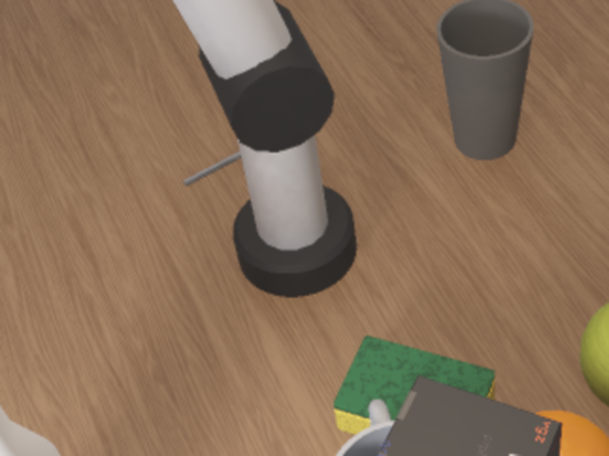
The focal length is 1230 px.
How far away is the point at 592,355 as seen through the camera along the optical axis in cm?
75.5

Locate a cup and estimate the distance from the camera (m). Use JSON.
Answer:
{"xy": [485, 80], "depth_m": 0.875}

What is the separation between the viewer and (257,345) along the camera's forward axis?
85.6cm

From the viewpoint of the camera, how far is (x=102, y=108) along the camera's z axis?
1.039 m

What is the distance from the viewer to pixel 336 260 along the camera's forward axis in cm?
86.5

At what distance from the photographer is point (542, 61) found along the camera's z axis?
1.015m

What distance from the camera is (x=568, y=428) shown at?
0.705 metres

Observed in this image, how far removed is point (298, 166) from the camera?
807 millimetres

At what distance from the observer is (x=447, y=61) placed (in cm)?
88.1

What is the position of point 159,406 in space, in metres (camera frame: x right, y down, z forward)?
(-0.099, 0.121, 0.832)
